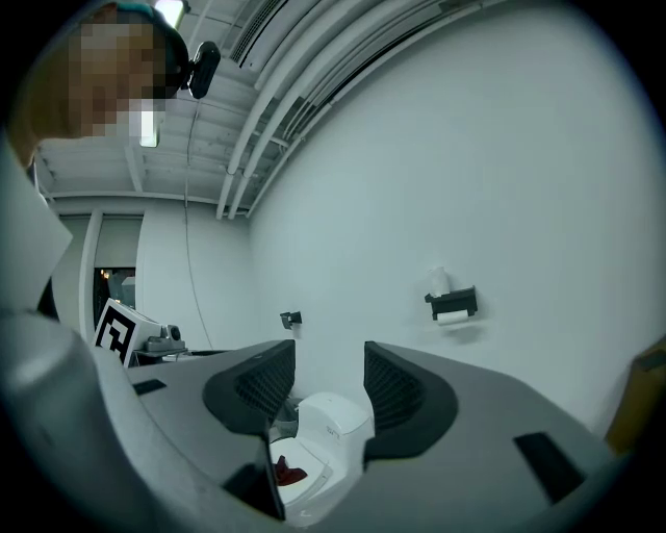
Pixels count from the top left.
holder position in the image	x=452, y=303
